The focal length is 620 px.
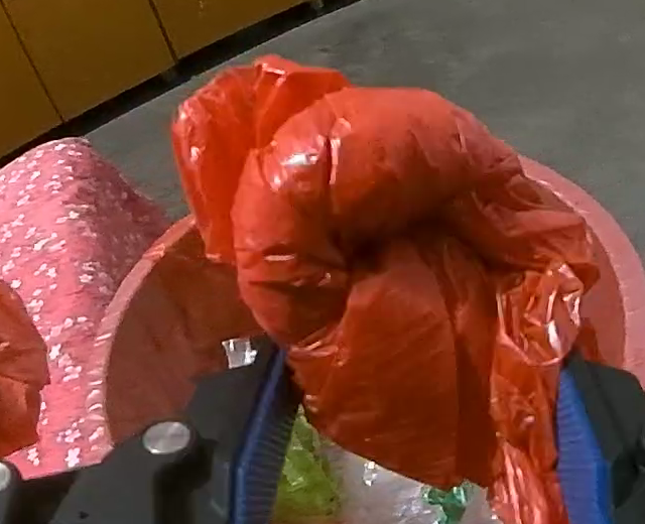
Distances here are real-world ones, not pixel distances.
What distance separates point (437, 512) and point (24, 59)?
5.379 ft

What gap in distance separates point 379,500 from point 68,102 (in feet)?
5.333

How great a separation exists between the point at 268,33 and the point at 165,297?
1561mm

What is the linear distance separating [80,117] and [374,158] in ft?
6.003

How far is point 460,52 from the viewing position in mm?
1376

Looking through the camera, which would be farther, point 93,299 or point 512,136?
point 512,136

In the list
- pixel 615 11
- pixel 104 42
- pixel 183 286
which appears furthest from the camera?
pixel 104 42

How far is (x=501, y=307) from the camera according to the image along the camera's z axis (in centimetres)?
10.8

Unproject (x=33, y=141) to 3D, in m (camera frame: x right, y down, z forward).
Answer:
(-0.881, -0.326, 1.703)

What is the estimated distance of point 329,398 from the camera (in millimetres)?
108

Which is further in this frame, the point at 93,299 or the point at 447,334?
the point at 93,299

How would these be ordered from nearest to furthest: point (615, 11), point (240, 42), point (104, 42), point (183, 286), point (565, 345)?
1. point (565, 345)
2. point (183, 286)
3. point (615, 11)
4. point (104, 42)
5. point (240, 42)

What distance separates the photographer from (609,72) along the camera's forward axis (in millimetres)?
1148

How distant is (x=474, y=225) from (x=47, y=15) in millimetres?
1672

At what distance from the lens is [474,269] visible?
0.111 metres

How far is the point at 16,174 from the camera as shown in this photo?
51.6 cm

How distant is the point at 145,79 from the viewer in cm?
166.7

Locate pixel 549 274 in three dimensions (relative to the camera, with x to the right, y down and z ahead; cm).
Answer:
(4.1, 0.3, 10.7)

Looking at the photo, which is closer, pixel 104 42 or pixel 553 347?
pixel 553 347

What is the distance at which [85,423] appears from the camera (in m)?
0.295

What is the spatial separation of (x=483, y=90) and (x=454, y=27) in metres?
0.327

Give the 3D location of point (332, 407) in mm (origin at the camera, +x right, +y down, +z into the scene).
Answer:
(1, 26, 109)

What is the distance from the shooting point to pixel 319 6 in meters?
1.747
